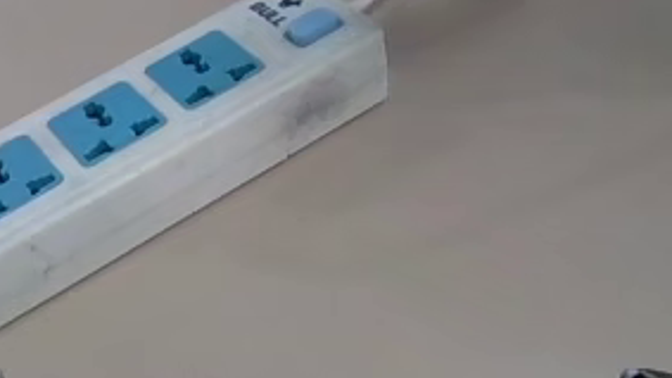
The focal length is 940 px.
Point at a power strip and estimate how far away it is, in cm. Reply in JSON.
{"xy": [39, 205], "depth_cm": 30.5}
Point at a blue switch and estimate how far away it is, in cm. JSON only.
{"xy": [319, 22], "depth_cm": 33.9}
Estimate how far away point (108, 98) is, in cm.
33.4
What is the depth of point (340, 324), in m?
0.292
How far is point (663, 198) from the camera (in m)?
0.302
